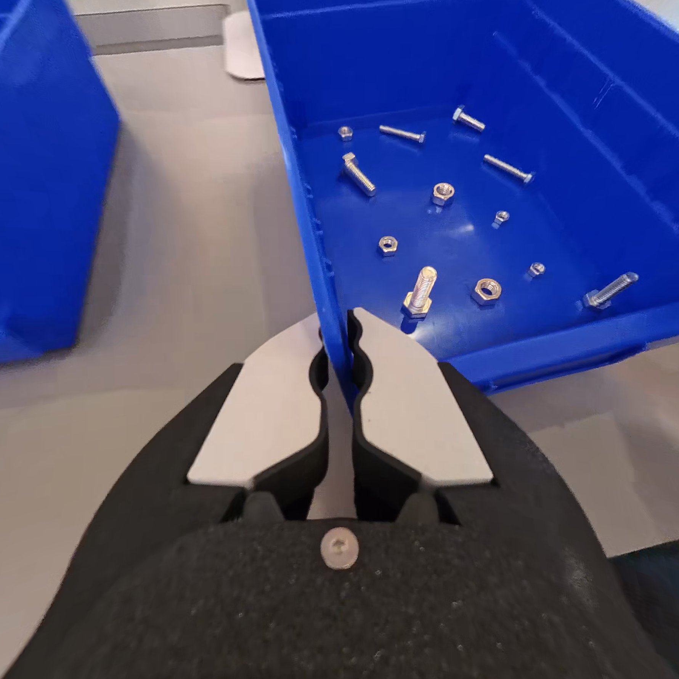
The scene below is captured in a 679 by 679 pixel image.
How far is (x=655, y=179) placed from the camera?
0.17 meters

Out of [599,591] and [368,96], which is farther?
[368,96]

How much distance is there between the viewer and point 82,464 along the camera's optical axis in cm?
17.8

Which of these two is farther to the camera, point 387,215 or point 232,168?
point 232,168

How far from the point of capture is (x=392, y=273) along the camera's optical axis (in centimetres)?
21.9

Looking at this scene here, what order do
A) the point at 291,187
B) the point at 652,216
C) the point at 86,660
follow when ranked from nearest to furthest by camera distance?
the point at 86,660 → the point at 291,187 → the point at 652,216

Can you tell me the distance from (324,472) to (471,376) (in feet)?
0.27

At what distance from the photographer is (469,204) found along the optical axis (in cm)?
24.4

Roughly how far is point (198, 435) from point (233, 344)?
143 mm

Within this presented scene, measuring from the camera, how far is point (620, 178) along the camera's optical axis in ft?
0.61

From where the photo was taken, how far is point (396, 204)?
24.5 cm

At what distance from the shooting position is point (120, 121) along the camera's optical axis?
1.015ft

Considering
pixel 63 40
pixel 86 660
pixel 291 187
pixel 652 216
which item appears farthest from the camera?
pixel 63 40

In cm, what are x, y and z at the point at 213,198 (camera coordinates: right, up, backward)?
(-11.0, 12.4, -26.7)

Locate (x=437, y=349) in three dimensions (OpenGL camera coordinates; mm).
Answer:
(62, -6, -194)

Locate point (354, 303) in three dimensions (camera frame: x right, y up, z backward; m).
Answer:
(0.010, 0.026, -0.209)

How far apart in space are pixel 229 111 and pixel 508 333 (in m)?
0.35

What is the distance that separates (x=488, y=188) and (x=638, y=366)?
6.64 inches

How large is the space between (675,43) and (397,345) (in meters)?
0.23

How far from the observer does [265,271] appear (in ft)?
0.77

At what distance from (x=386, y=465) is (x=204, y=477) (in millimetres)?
38

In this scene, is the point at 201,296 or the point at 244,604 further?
the point at 201,296

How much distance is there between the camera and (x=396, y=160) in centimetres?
26.6
